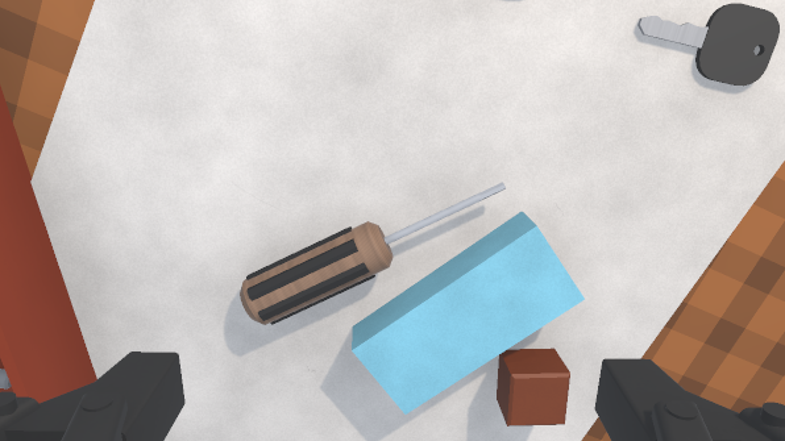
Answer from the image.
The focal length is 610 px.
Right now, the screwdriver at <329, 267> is 12 cm from the gripper tips.
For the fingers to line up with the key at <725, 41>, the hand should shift 12 cm right.
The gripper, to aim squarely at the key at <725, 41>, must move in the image up.
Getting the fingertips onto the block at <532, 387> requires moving 6 cm right, 7 cm down and 11 cm forward.
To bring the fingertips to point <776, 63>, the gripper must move 15 cm right, 5 cm up and 15 cm forward.
